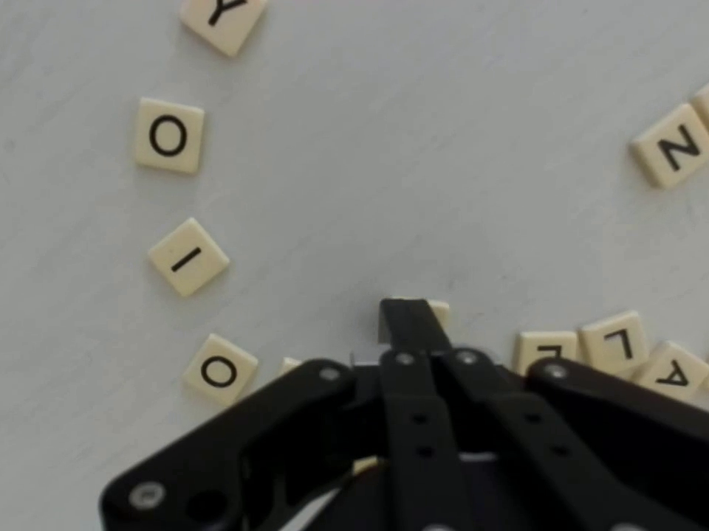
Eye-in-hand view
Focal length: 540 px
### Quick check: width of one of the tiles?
19 mm

